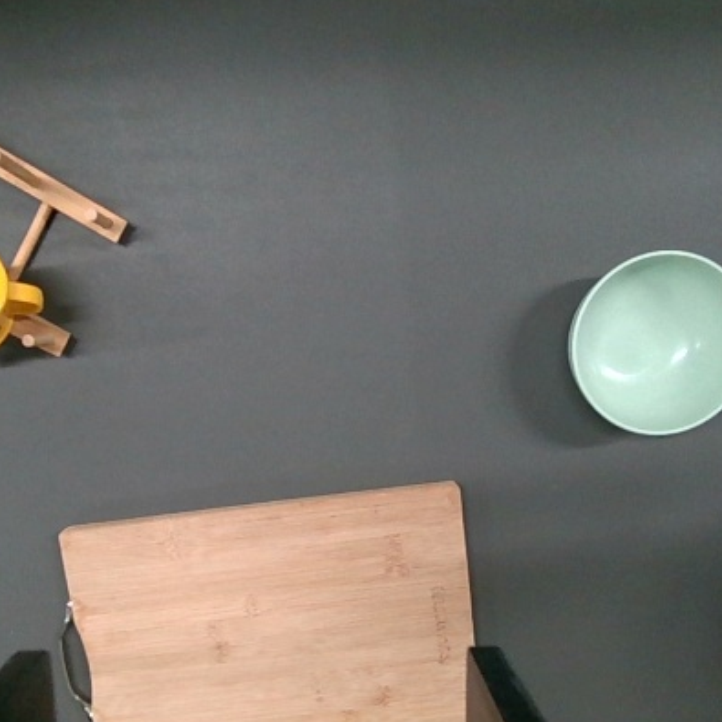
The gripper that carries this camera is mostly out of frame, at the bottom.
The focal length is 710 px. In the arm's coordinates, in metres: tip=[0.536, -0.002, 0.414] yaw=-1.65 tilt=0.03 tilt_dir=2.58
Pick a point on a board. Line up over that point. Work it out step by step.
Board: pixel (264, 629)
Where the gripper would land: (303, 441)
Error right in the picture: about -0.037 m
Error up in the picture: about -0.157 m
Picture right, in the arm's axes = (cos(yaw), sin(yaw)) = (cos(-1.65), sin(-1.65)) = (-0.079, -0.997)
Picture up, in the arm's axes = (-sin(yaw), cos(yaw)) = (0.997, -0.079)
Move = error right * picture right + error up * picture up = -0.037 * (-0.079, -0.997) + (-0.157) * (0.997, -0.079) = (-0.154, 0.049) m
New position = tip + move = (0.536, -0.002) + (-0.154, 0.049) = (0.382, 0.047) m
Distance to move = sqrt((-0.154)^2 + 0.049^2) = 0.162 m
Lined up before moving (within 0.02 m)? 0.162 >= 0.02, so no
